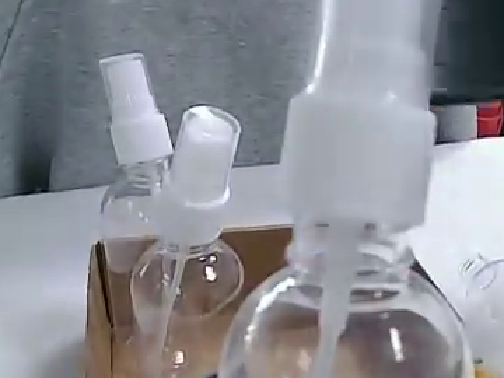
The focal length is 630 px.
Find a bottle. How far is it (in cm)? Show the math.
Position in the image: (189, 276)
Edge pixels: (153, 246), (242, 275)
Size in the image = sqrt((242 - 153)**2 + (275 - 246)**2) = 94 px
Physical size ~ 3.8 cm
Distance from the camera = focal length * physical size / size in the image = 630 * 3.8 / 94 = 25.5 cm
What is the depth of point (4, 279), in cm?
37.6
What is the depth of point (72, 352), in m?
0.327
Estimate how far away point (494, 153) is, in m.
0.550
